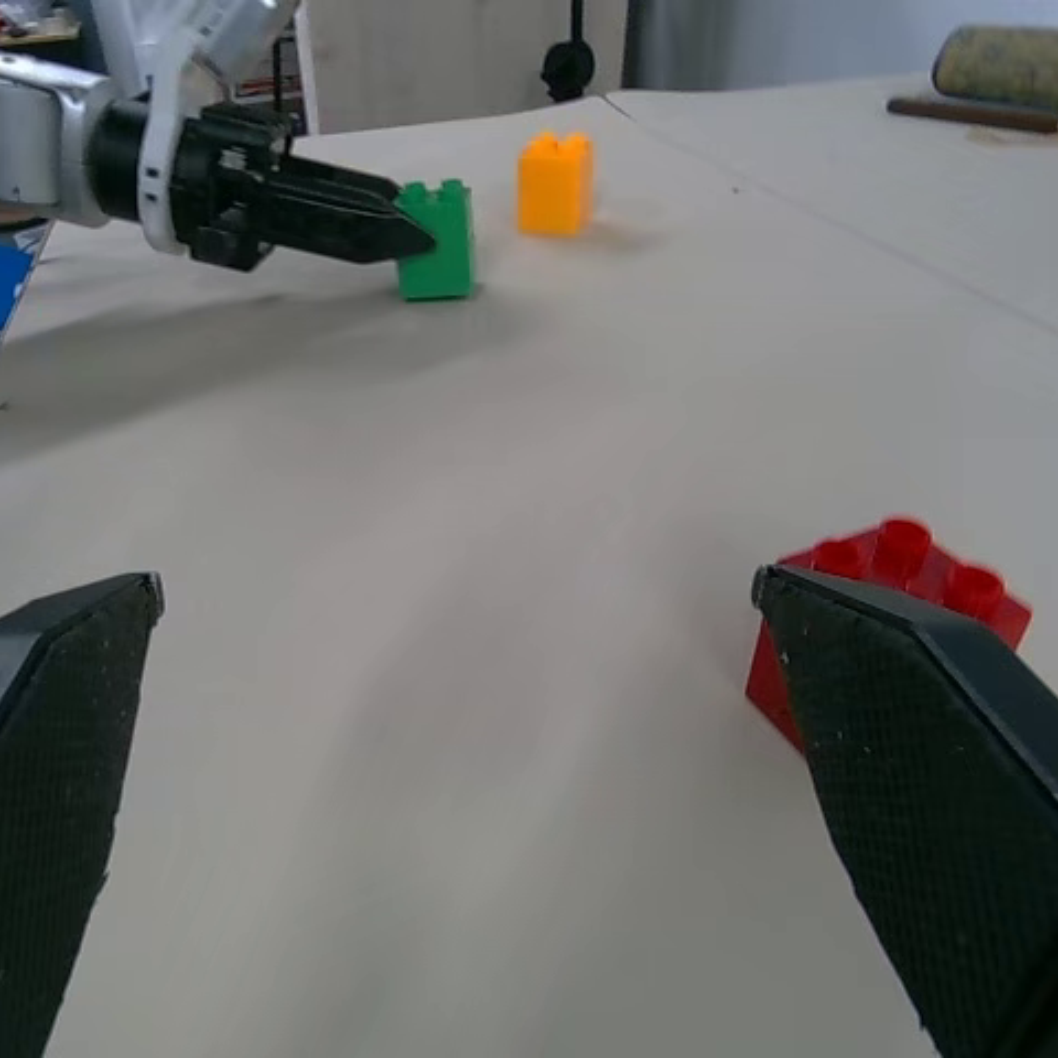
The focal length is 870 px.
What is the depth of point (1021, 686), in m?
0.068
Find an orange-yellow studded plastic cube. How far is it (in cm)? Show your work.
Pixel: (558, 166)
Edges: (555, 137), (555, 234)
Apparent size = 234 - 137 = 97 px
True size ≈ 4.7 cm
Distance from the camera = focal length * true size / apparent size = 870 * 4.7 / 97 = 42.2 cm
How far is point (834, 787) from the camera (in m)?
0.087
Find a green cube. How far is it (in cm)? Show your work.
Pixel: (441, 274)
Edges: (432, 193), (437, 299)
Apparent size = sqrt((437 - 432)^2 + (299 - 193)^2) = 106 px
True size ≈ 4.2 cm
Distance from the camera = focal length * true size / apparent size = 870 * 4.2 / 106 = 34.5 cm
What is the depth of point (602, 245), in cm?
42.4
